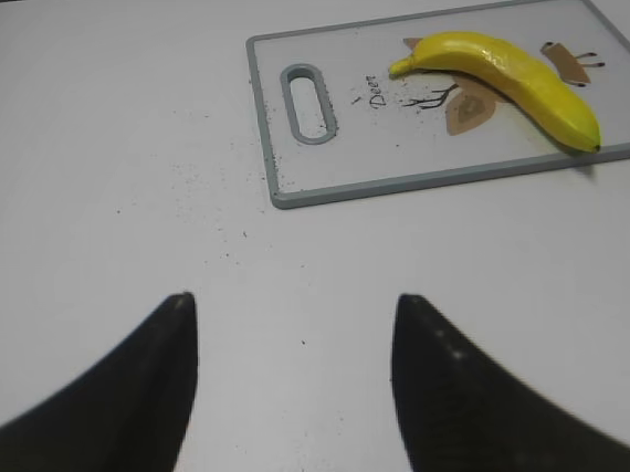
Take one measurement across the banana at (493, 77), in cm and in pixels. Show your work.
True size ≈ 16.1 cm
Opposite edges: (415, 47), (595, 116)
Apparent size = sqrt((595 - 415)^2 + (116 - 47)^2) = 193 px
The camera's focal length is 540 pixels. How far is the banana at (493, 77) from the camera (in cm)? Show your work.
Depth = focal length * true size / apparent size = 540 * 16.1 / 193 = 45.0 cm
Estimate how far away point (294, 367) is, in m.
0.345
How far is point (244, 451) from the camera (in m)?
0.315
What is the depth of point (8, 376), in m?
0.351
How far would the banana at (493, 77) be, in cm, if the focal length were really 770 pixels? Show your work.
Depth = focal length * true size / apparent size = 770 * 16.1 / 193 = 64.2 cm
